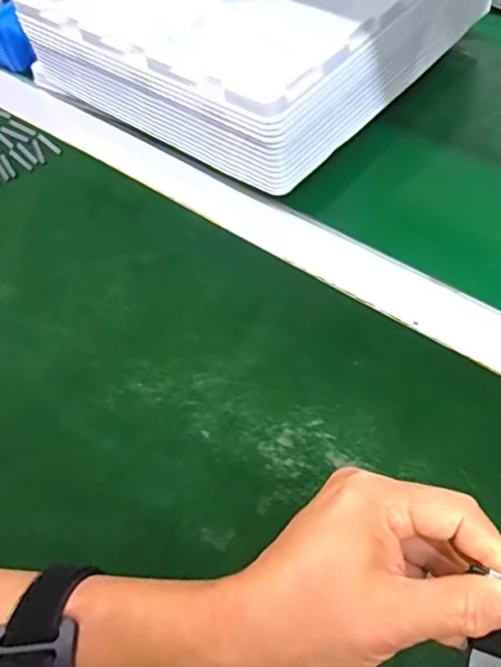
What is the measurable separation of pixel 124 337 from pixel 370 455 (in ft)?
0.59

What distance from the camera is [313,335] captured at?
0.39 metres

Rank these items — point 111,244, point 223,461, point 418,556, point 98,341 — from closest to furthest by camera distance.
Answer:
1. point 418,556
2. point 223,461
3. point 98,341
4. point 111,244

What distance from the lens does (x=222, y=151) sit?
43.2 cm

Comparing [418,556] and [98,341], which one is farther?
[98,341]

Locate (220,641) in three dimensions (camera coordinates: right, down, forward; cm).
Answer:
(-1.1, 11.5, 23.0)

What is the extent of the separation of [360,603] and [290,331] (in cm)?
20.2

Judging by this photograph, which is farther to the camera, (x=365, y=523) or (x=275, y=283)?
(x=275, y=283)

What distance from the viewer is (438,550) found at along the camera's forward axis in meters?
0.26

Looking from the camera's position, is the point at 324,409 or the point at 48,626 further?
the point at 324,409

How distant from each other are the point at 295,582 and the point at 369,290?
0.22 m

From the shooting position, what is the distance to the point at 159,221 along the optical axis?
461 millimetres

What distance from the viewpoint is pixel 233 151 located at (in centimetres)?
42.4

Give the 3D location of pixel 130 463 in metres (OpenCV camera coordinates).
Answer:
(-0.067, 0.074, 0.353)

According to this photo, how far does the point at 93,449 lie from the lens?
36.1 centimetres

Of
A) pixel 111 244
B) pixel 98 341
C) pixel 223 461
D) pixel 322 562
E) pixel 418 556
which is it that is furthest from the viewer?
pixel 111 244

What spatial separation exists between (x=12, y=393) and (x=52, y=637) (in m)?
0.19

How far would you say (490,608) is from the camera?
0.733 ft

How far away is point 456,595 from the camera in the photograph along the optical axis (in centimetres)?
22.5

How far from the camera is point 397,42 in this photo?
1.440ft

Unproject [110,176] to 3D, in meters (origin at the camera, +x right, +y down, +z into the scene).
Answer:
(-0.111, -0.126, 0.493)

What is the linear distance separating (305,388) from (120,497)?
4.83 inches

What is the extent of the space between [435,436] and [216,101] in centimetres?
25.8
